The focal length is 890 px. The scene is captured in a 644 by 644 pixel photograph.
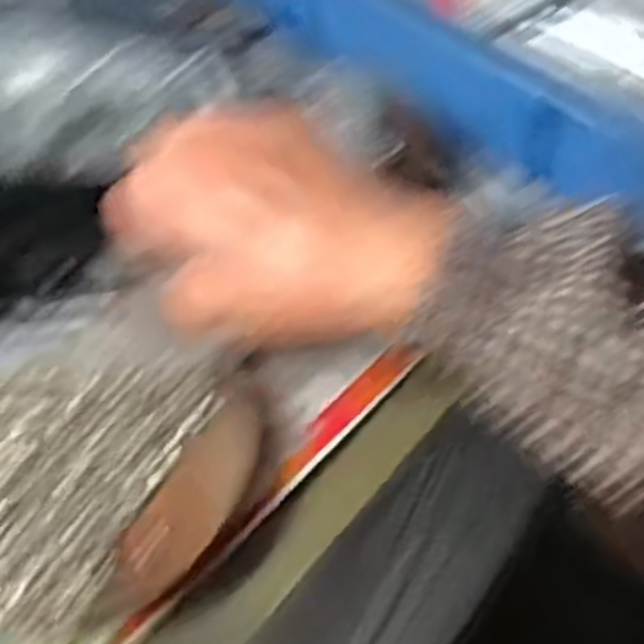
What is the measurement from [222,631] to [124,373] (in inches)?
3.75

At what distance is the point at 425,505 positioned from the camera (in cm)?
30.5

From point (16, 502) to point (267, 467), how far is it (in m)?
0.082

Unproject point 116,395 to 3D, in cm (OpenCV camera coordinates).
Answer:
(-7.1, 2.5, 32.6)

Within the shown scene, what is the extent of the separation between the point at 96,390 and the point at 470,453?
133 mm

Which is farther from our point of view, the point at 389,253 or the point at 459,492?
the point at 459,492

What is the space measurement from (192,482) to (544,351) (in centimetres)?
12.9

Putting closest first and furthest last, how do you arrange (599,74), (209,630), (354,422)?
(209,630), (354,422), (599,74)

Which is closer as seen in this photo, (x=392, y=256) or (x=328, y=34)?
(x=392, y=256)

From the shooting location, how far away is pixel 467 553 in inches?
11.64

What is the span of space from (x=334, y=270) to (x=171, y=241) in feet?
0.201

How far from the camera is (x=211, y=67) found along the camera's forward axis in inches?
14.59

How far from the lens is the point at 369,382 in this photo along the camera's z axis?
34.1 centimetres

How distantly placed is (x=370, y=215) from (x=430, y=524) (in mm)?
105

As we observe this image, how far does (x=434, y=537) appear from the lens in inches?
11.78

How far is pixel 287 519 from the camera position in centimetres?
32.3

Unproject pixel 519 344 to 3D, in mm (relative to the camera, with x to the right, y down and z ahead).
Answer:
(60, 7, 264)

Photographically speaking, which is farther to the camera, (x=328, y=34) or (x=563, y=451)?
(x=328, y=34)

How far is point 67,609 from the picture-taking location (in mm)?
292

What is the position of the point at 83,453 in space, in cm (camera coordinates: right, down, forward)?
(-7.9, 4.4, 31.5)

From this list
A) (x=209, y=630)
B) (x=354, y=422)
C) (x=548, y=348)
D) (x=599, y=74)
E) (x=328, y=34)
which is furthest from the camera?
(x=328, y=34)

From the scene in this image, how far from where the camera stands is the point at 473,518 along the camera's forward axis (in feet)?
0.984

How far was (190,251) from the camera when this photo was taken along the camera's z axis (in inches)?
12.09
